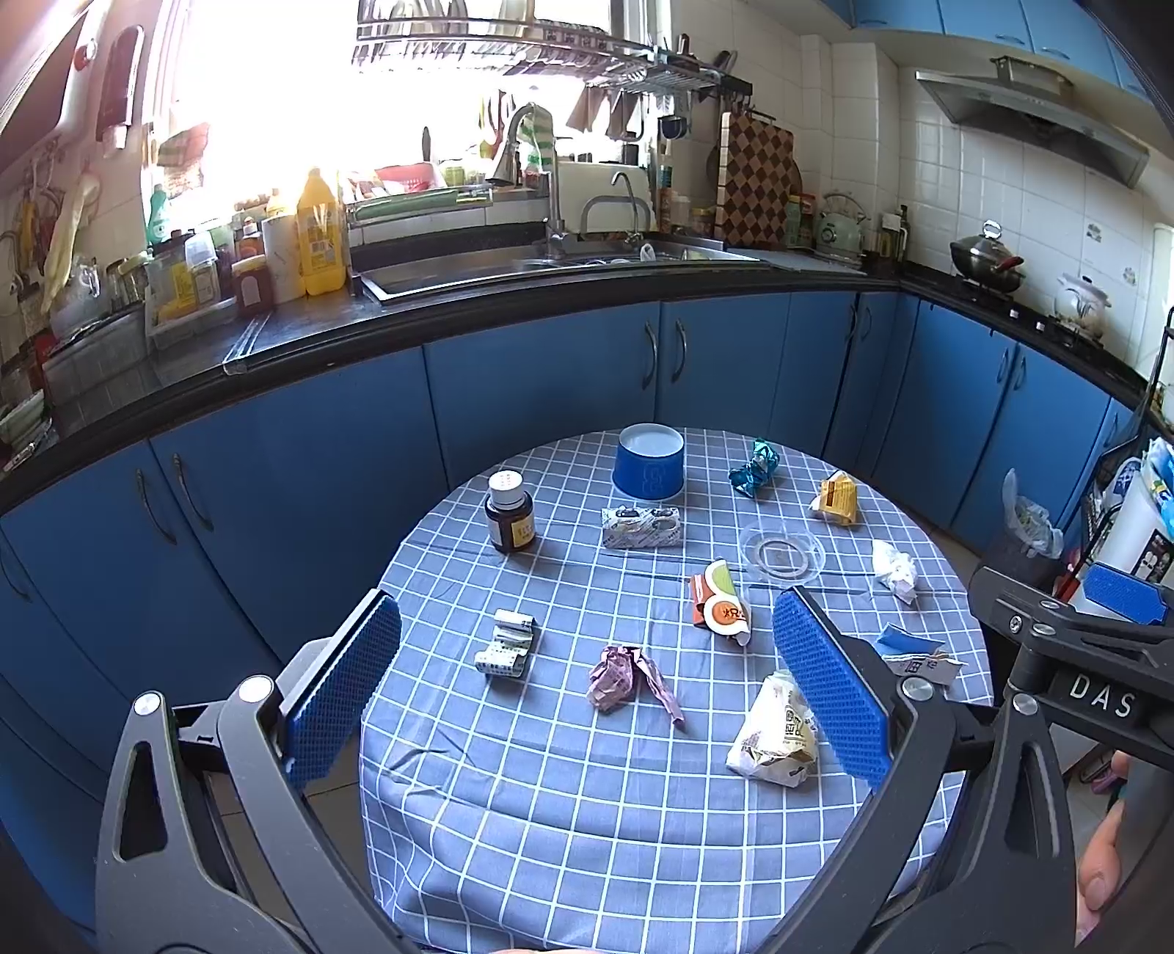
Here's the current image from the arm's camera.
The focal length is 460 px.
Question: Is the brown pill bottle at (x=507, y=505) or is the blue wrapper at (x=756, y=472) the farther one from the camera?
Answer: blue wrapper

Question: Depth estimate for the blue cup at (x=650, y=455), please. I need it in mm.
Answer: 464

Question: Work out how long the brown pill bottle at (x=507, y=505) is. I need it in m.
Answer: 0.074

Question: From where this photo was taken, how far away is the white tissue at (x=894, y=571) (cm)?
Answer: 35.0

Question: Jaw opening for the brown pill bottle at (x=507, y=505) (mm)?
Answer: 43

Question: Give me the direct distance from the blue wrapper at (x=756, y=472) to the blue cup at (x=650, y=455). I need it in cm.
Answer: 12.8

